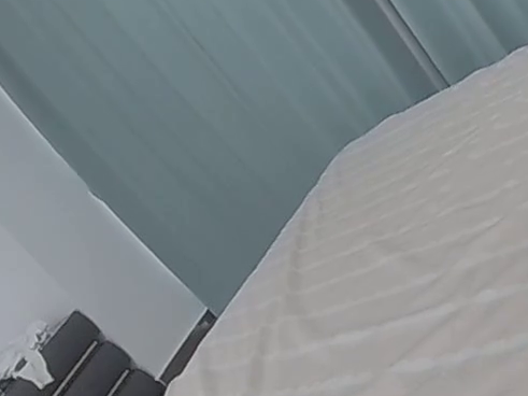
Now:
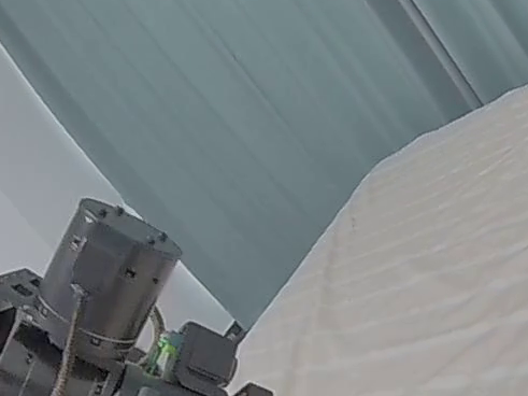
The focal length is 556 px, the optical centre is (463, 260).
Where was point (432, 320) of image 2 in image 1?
[399, 302]
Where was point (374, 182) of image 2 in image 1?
[341, 165]
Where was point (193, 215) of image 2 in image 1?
[159, 198]
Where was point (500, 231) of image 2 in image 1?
[466, 211]
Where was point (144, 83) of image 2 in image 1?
[106, 71]
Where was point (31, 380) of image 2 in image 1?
moved
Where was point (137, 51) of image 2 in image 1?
[98, 39]
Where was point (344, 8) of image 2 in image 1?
out of view
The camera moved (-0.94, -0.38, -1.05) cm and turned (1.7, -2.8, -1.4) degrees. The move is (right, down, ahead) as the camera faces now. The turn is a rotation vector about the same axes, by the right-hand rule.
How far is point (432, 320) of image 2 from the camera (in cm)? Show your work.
Match in image 1: (399, 302)
Lens distortion: small
With the camera's turn undone = (399, 302) rotated by (-1.7, 2.8, 1.4) degrees = (425, 317)
Shift in x = 425 - 432 = -7 px, too small to triangulate
Depth ≈ 71.2 cm
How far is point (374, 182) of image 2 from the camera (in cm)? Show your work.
Match in image 1: (341, 165)
Lens distortion: small
With the camera's turn undone = (341, 165) rotated by (-1.7, 2.8, 1.4) degrees = (372, 180)
Shift in x = 372 - 374 = -2 px, too small to triangulate
Depth ≈ 153.1 cm
